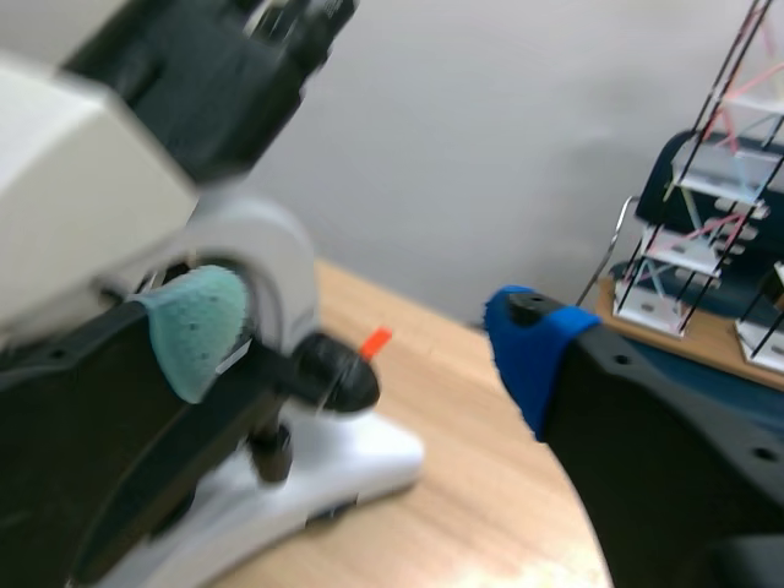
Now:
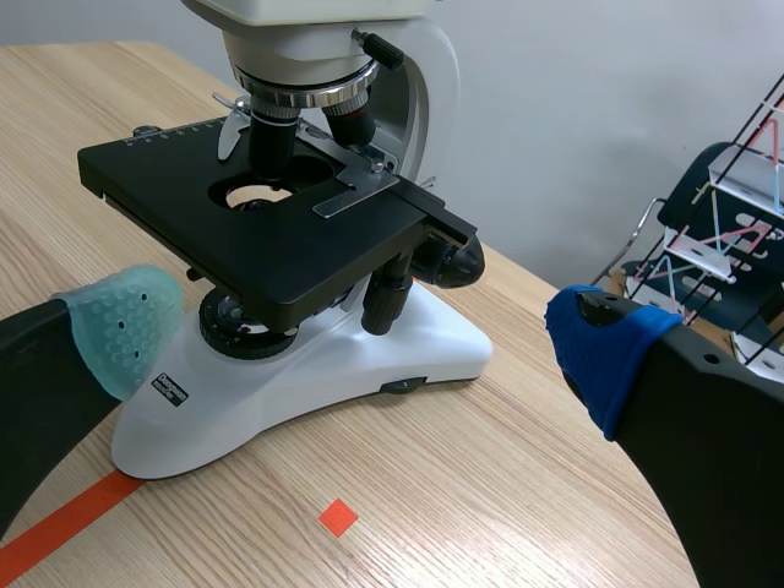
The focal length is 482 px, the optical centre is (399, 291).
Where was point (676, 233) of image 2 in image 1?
[654, 232]
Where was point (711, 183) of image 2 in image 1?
[674, 181]
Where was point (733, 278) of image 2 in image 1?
[719, 271]
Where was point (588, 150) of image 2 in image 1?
[552, 161]
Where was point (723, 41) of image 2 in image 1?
[662, 31]
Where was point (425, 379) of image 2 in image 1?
[356, 498]
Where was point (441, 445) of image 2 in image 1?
[379, 570]
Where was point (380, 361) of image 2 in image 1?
[296, 500]
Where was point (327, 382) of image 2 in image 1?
[239, 538]
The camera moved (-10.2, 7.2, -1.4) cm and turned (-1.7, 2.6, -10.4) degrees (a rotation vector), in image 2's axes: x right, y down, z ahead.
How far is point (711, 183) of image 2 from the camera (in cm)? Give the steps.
Match in image 1: (674, 181)
Lens distortion: small
With the camera's turn undone = (674, 181) rotated by (1.7, -2.6, 10.4) degrees = (663, 218)
Disparity in x = 663 - 711 = -48 px
Pixels from centre = 663 - 399 = 264 px
Depth = (focal length * move right - pixels from centre * move ahead) / disparity = (482 * (-10.2) - 264 * (-1.4)) / (-48) = (-4916.4 - (-369.6)) / (-48) = -4546.8 / (-48) = 94.7 cm
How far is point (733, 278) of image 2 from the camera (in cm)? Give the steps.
Match in image 1: (719, 271)
Lens distortion: small
With the camera's turn undone = (719, 271) rotated by (1.7, -2.6, 10.4) degrees = (688, 312)
Disparity in x = 688 - 733 = -45 px
Pixels from centre = 688 - 399 = 289 px
Depth = (focal length * move right - pixels from centre * move ahead) / disparity = (482 * (-10.2) - 289 * (-1.4)) / (-45) = (-4916.4 - (-404.6)) / (-45) = -4511.8 / (-45) = 100.3 cm
